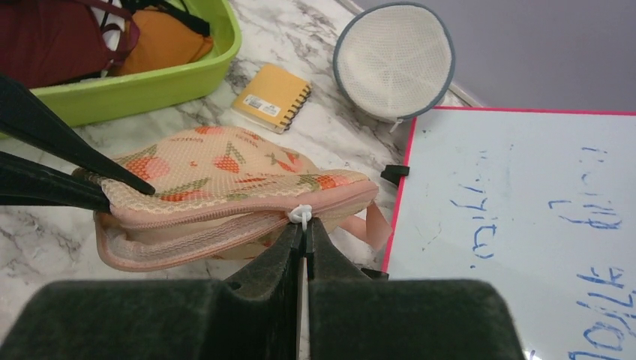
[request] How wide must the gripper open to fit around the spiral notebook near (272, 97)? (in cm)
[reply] It measures about 8 cm.
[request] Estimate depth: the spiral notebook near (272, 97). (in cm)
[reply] About 46 cm.
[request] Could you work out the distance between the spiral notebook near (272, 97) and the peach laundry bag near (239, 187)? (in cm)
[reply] About 35 cm apart.
